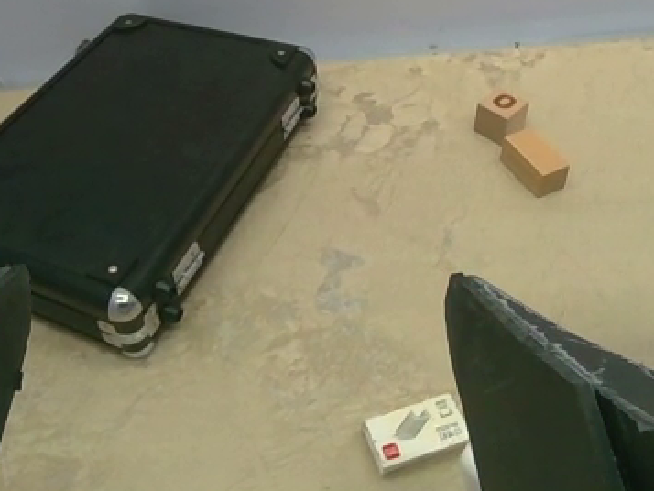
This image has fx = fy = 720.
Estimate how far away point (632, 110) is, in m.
0.611
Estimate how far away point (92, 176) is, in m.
0.515
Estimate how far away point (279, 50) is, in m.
0.610
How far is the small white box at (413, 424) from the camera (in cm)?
39.4
